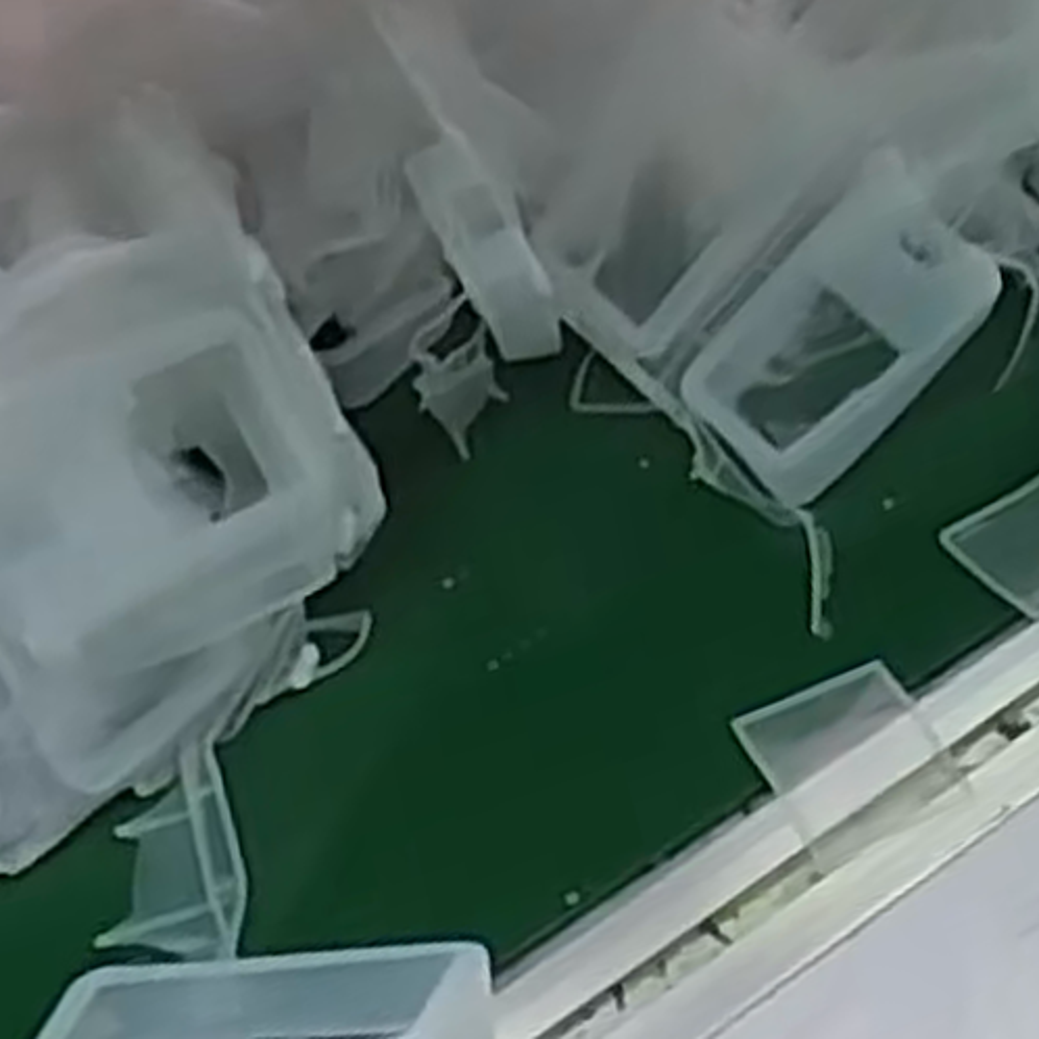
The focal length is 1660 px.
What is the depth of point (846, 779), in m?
0.420
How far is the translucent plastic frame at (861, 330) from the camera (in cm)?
50.4
